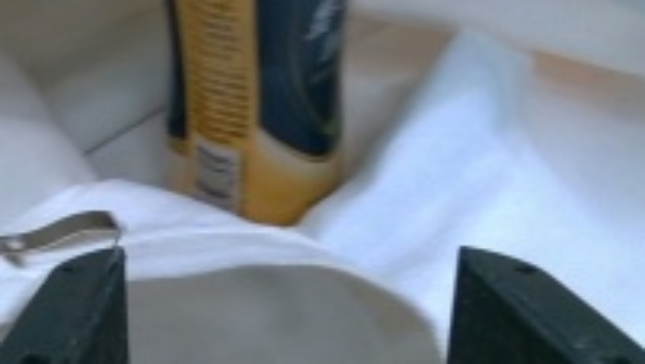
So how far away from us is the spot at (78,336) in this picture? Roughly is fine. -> Its depth is about 0.07 metres.
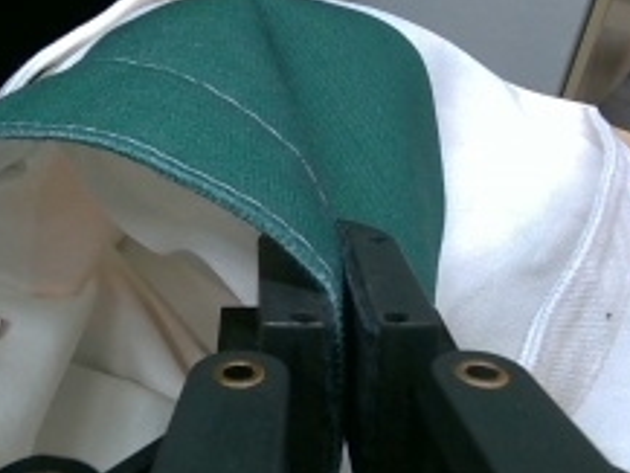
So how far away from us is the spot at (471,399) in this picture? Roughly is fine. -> Its depth is about 0.07 metres.
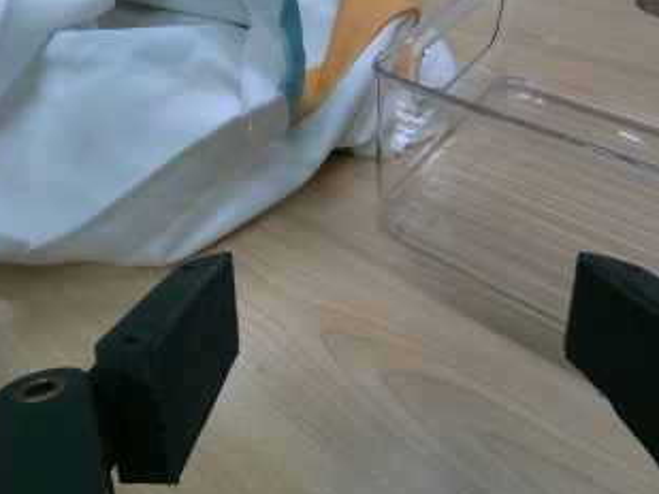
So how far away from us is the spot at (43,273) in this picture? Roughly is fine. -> Its depth is about 0.21 metres.
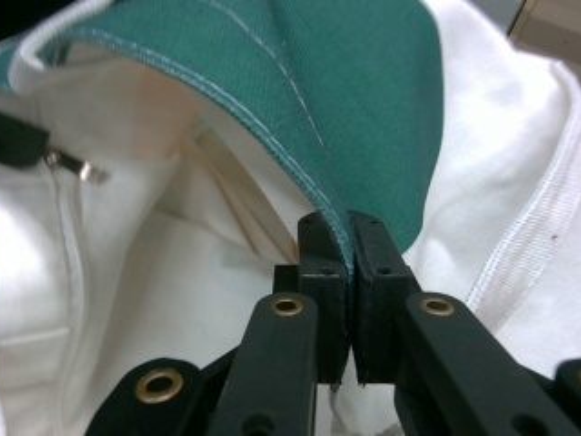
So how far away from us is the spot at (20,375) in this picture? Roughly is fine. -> Its depth is about 0.15 metres.
